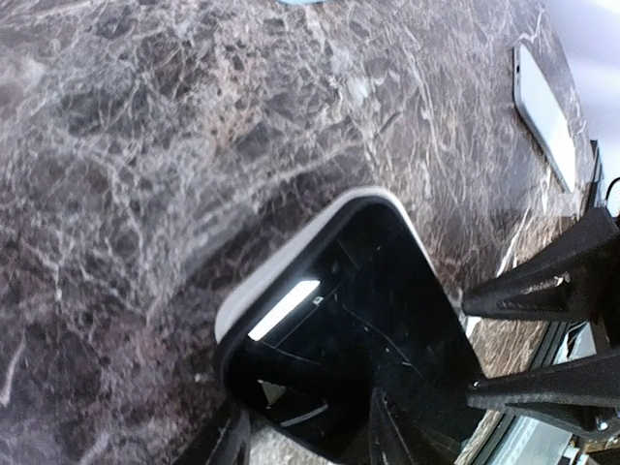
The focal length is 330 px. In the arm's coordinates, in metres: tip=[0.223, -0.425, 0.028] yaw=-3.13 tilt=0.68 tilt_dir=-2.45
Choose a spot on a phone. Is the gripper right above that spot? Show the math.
Phone: pixel (539, 108)
Spot straight below the gripper: (307, 407)
Error right in the image: about 0.217 m
Error up in the image: about 0.147 m
Image right, in the arm's axes = (cos(yaw), sin(yaw)) = (cos(-3.13), sin(-3.13)) = (-1.000, -0.012)
Image up, in the arm's axes = (-sin(yaw), cos(yaw)) = (0.012, -1.000)
Move = error right * image right + error up * image up = 0.217 * (-1.000, -0.012) + 0.147 * (0.012, -1.000) = (-0.215, -0.150) m
Target = tip + move = (0.223, -0.425) + (-0.215, -0.150) = (0.008, -0.575) m
Distance to move = sqrt((-0.215)^2 + (-0.150)^2) = 0.262 m
Lined up (within 0.02 m)? 0.262 >= 0.02, so no
